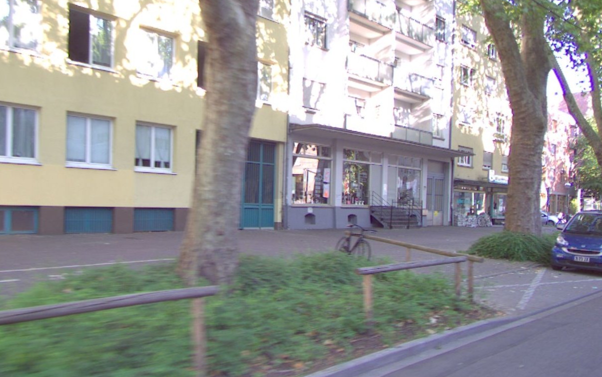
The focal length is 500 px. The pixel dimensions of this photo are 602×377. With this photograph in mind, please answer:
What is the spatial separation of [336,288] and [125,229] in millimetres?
11101

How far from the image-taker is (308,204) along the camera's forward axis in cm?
2433

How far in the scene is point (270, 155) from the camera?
76.6 ft

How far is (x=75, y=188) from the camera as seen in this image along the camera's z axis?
15.6 m

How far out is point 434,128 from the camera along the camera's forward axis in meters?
32.5

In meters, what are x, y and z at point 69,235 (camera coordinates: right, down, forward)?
(-7.43, 1.45, 15.09)

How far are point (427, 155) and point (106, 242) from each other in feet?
76.1

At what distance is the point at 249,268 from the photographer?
278 inches

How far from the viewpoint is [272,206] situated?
2301 cm

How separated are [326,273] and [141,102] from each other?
11865mm

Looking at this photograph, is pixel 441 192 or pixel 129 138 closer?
pixel 129 138

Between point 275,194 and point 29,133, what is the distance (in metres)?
11.3

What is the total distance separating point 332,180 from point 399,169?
29.9 ft

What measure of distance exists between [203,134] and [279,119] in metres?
16.0

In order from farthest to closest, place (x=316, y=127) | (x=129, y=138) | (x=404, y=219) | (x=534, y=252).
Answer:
(x=404, y=219) > (x=316, y=127) > (x=129, y=138) > (x=534, y=252)

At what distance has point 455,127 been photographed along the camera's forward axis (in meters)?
35.5

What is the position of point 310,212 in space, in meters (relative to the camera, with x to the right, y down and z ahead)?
(0.44, 1.13, 24.82)

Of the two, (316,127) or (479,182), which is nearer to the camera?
(316,127)

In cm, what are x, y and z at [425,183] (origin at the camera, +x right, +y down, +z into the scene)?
(753, -22, 3226)

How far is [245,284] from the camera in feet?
22.8

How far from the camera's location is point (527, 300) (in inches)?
347

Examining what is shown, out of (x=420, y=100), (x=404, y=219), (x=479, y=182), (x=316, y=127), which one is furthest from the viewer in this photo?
(x=479, y=182)

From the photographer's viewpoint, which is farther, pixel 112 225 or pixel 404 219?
pixel 404 219
